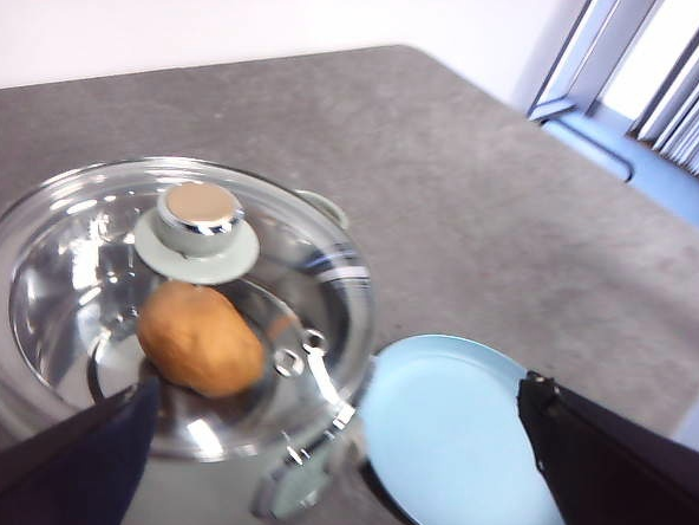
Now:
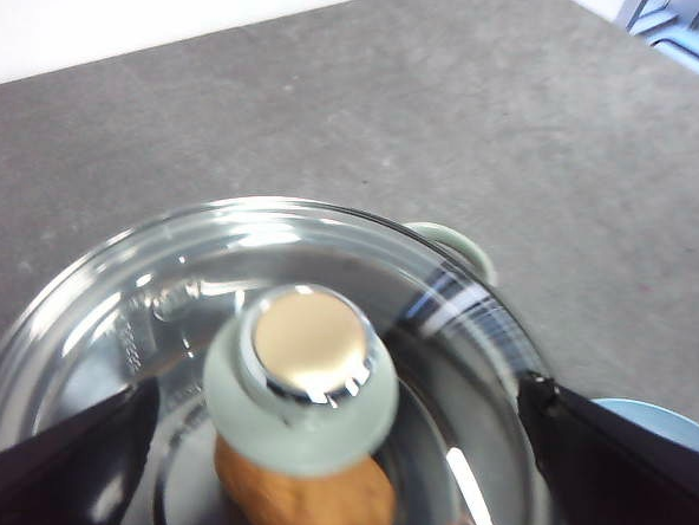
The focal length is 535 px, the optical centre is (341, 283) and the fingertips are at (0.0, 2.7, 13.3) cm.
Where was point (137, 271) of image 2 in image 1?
[105, 192]
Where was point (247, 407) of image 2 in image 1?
[162, 249]
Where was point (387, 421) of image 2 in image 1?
[248, 266]
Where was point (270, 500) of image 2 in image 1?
[174, 340]
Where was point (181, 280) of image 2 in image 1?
[127, 210]
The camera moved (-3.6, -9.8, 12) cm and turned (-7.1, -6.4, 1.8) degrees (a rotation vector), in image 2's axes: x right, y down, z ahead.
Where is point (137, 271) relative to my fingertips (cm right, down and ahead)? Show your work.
Same point in image 1: (105, 192)
Lens distortion: small
With the camera's turn undone = (105, 192) rotated by (7.1, 6.4, -1.8) degrees = (164, 134)
Disparity in y = 134 − 271 = -137 px
Pixels from centre = 134 − 283 = -149 px
Depth = (focal length × move down − pixels from centre × move ahead) / disparity = (535 × (-9.8) − (-149) × 12) / (-137) = (-5243 − (-1788)) / (-137) = -3455 / (-137) = 25.2 cm
Right of the camera = (x − centre x) × depth / focal length = (137 − 341) × 25.2 / 535 = -9.6 cm
Down from the camera = (y − centre y) × depth / focal length = (271 − 283) × 25.2 / 535 = -0.6 cm
From the fingertips = (right, down, depth) − fingertips = (-9.6, -0.6, 25.2) − (0.0, 2.7, 13.3) = (-9.6, -3.3, 11.9) cm
Between the fingers? no
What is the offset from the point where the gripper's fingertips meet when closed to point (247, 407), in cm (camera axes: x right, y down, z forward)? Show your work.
Same point in image 1: (162, 249)
Lens distortion: small
With the camera's turn undone = (162, 249) rotated by (7.1, 6.4, -1.8) degrees = (222, 188)
Disparity in y = 188 − 407 = -219 px
Pixels from centre = 188 − 283 = -95 px
Depth = (focal length × move down − pixels from centre × move ahead) / disparity = (535 × (-9.8) − (-95) × 12) / (-219) = (-5243 − (-1140)) / (-219) = -4103 / (-219) = 18.7 cm
Right of the camera = (x − centre x) × depth / focal length = (247 − 341) × 18.7 / 535 = -3.3 cm
Down from the camera = (y − centre y) × depth / focal length = (407 − 283) × 18.7 / 535 = 4.3 cm
From the fingertips = (right, down, depth) − fingertips = (-3.3, 4.3, 18.7) − (0.0, 2.7, 13.3) = (-3.3, 1.6, 5.4) cm
Between the fingers? no
